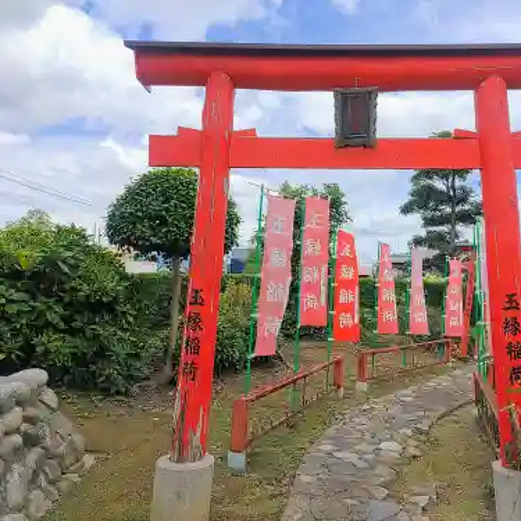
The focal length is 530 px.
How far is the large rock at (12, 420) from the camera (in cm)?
494.7
